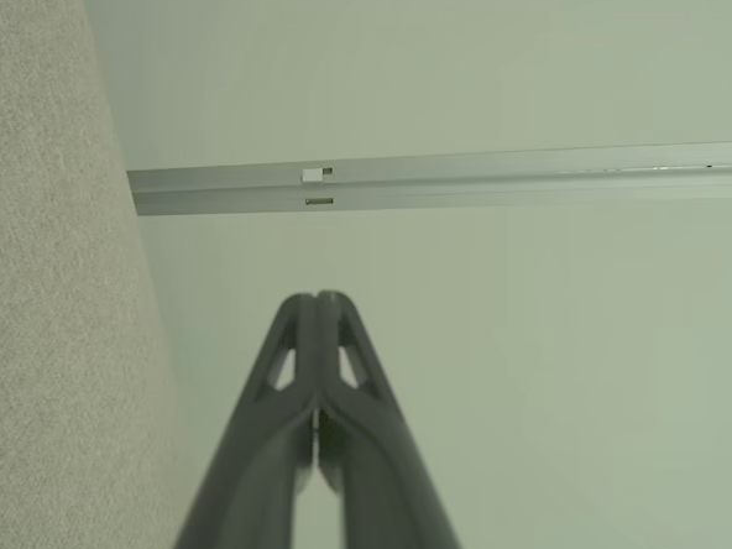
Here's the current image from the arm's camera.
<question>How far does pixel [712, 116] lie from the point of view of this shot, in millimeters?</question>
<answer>around 693 millimeters</answer>
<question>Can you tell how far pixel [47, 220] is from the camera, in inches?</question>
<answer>around 10.8 inches</answer>
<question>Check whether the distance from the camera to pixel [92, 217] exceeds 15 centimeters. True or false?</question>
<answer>true</answer>
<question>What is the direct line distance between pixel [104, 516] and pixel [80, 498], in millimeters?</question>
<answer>around 34 millimeters</answer>
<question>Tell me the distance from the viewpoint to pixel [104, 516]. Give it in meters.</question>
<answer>around 0.325 meters</answer>
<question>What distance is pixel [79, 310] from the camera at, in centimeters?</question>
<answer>around 30.6 centimeters</answer>
